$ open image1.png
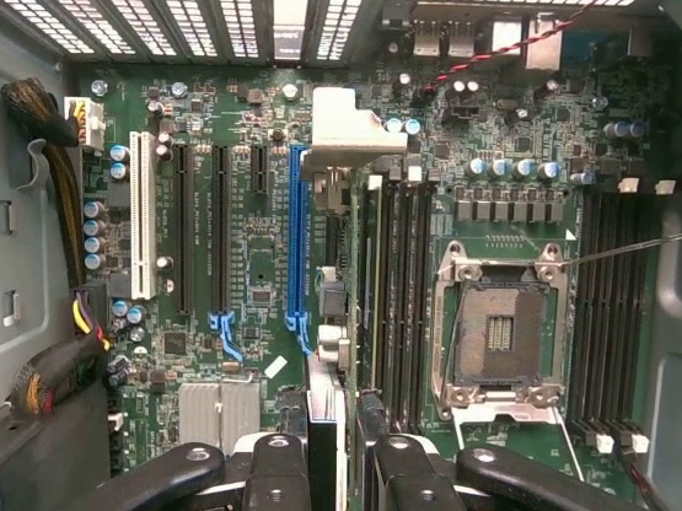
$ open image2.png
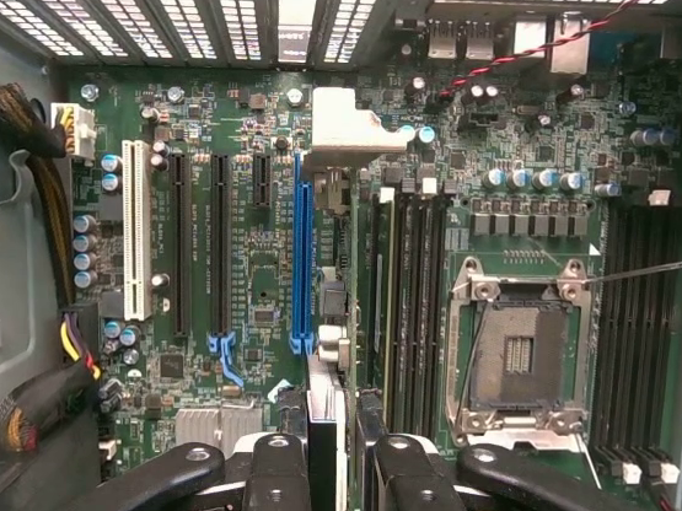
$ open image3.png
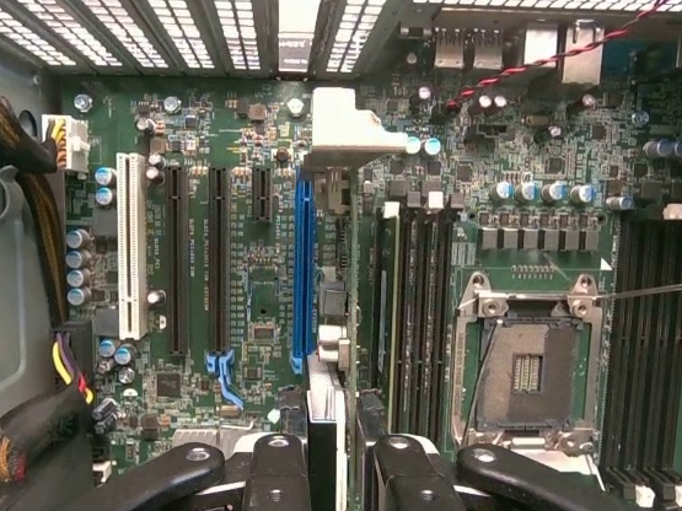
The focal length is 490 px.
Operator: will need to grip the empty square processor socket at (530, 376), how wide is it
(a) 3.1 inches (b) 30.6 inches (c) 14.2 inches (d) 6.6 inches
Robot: (a) 3.1 inches
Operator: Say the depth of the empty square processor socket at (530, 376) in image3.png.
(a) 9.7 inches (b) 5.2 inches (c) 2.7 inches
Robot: (a) 9.7 inches
